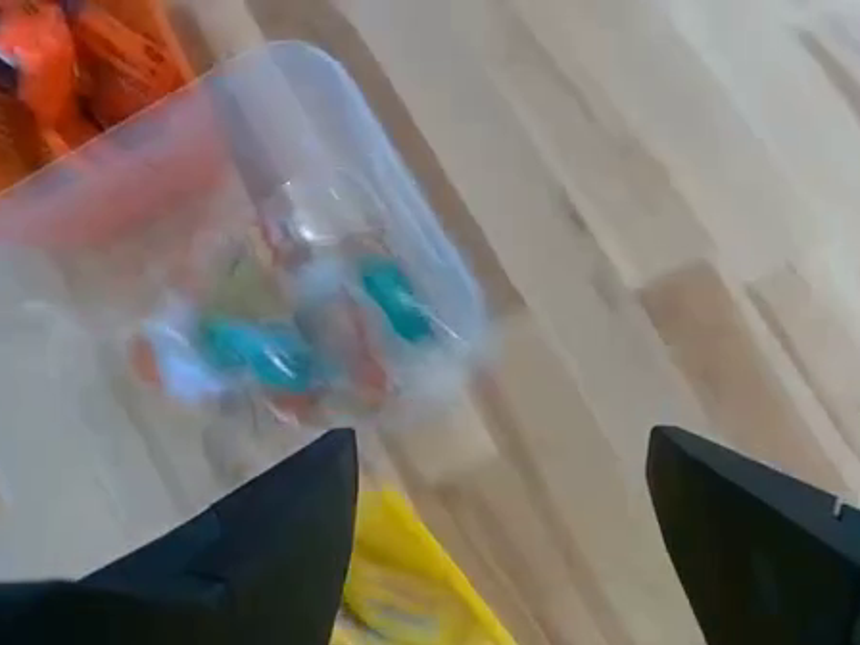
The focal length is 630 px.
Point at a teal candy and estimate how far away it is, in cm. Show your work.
Location: (386, 281)
Endpoints: (369, 255), (420, 341)
Span in the image = √((420 − 369)² + (341 − 255)²) = 100 px
Physical span ≈ 4.7 cm
Depth = focal length × physical span / span in the image = 630 × 4.7 / 100 = 29.6 cm
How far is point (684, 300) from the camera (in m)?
0.280
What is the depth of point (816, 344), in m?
0.273
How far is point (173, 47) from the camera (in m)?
0.281
